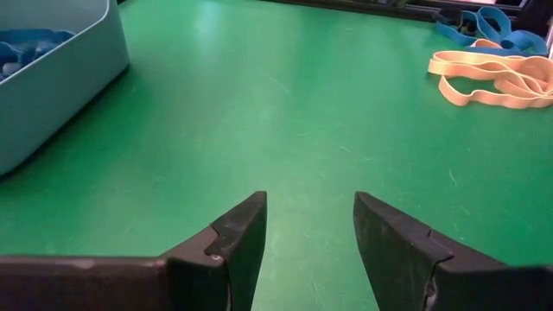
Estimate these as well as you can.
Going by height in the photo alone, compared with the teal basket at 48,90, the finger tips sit lower.
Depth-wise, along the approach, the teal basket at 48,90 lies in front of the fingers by 6.6 in.
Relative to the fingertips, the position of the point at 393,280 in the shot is lower.
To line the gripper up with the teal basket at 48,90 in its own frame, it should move 8.9 in to the left and 1.1 in up.
